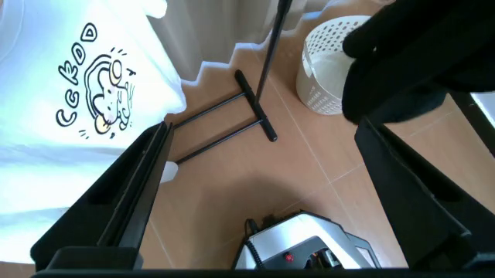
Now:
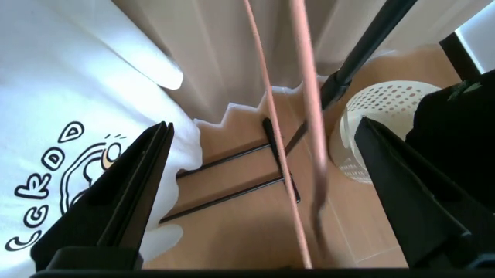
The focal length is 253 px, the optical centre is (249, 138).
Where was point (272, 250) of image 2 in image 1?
[259, 184]
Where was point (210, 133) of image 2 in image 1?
[188, 91]
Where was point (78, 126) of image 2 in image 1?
[93, 29]
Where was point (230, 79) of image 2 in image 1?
[200, 30]
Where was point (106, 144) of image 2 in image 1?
[111, 57]
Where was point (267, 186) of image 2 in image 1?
[247, 129]
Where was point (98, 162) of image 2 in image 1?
[107, 73]
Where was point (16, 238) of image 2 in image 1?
[62, 111]
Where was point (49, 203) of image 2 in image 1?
[79, 92]
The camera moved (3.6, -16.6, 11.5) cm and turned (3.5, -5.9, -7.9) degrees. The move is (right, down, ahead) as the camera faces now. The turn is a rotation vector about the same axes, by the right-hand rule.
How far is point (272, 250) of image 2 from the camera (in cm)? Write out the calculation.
In image 1: (259, 184)
Lens distortion: small
Corrected for the turn = (259, 184) rotated by (-3.5, 5.9, 7.9) degrees = (278, 203)
Parallax in y = 203 - 250 = -47 px
Pixels from centre = 203 - 138 = 65 px
Depth = (focal length * move down - pixels from centre * move ahead) / parallax = (253 * (-16.6) - 65 * 11.5) / (-47) = (-4199.8 - 747.5) / (-47) = -4947.3 / (-47) = 105.3 cm
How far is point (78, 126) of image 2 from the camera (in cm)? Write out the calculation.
In image 1: (93, 29)
Lens distortion: small
Corrected for the turn = (93, 29) rotated by (-3.5, 5.9, 7.9) degrees = (144, 35)
Parallax in y = 35 - 126 = -91 px
Pixels from centre = 35 - 138 = -103 px
Depth = (focal length * move down - pixels from centre * move ahead) / parallax = (253 * (-16.6) - (-103) * 11.5) / (-91) = (-4199.8 - (-1184.5)) / (-91) = -3015.3 / (-91) = 33.1 cm
